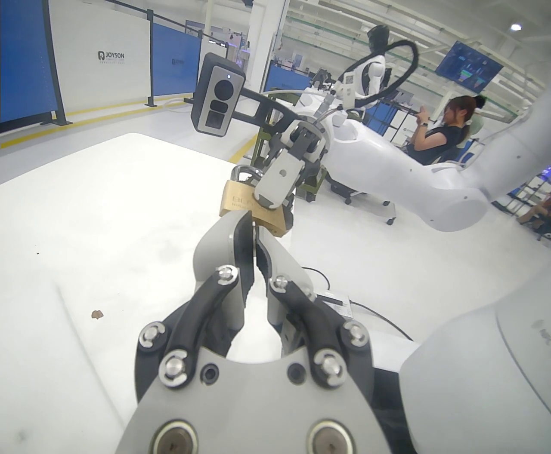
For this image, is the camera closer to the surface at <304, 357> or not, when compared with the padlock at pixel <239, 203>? Yes
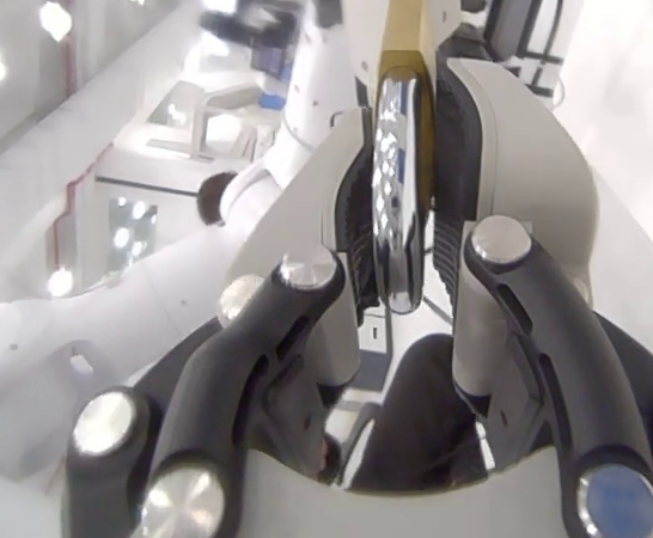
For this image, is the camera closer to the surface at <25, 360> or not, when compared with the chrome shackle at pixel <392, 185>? No
